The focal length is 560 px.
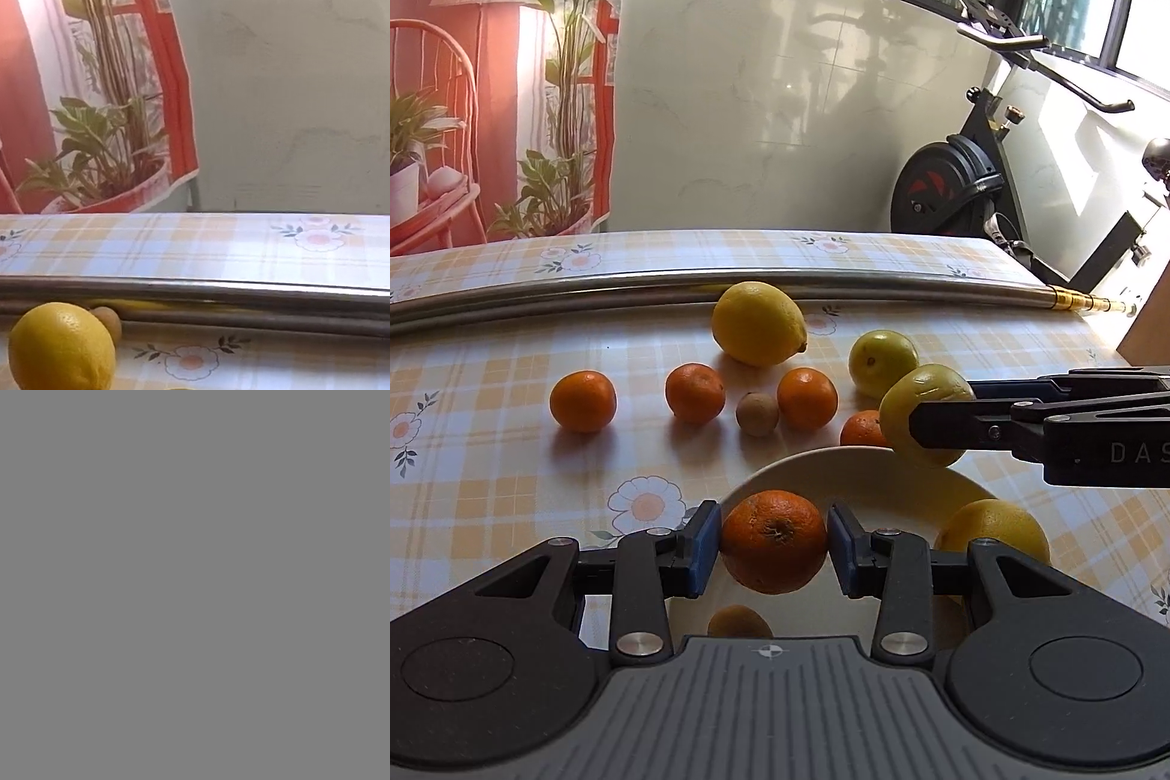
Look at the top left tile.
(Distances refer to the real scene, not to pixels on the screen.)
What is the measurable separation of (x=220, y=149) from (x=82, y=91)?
18.34 inches

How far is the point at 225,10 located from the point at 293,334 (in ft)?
3.61

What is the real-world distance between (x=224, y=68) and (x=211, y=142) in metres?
0.19

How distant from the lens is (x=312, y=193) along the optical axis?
1.44 metres

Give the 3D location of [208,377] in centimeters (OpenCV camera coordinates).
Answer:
(1.0, 9.8, 29.7)

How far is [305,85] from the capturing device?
52.81 inches

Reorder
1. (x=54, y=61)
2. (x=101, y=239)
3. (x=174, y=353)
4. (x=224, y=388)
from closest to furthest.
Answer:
(x=224, y=388), (x=174, y=353), (x=101, y=239), (x=54, y=61)

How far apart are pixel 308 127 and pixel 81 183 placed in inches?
24.24

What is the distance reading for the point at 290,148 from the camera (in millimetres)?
1404

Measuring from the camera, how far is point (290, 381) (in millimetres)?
288

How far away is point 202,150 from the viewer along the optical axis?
1.36 meters

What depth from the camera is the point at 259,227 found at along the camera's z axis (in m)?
0.45

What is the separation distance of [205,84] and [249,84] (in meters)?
0.11

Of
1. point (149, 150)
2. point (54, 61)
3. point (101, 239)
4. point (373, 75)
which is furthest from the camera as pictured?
point (373, 75)

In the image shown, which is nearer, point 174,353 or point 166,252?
point 174,353

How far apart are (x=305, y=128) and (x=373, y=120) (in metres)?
0.18

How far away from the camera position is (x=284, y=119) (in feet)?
4.52

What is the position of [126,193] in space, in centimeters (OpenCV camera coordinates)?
(-14.0, -0.2, 114.8)

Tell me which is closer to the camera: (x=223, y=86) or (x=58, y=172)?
(x=58, y=172)

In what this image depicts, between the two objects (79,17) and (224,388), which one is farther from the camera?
(79,17)

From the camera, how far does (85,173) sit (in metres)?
1.07

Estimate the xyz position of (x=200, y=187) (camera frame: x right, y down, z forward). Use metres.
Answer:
(0.014, -0.018, 1.385)

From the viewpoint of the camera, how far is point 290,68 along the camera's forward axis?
132.8 cm
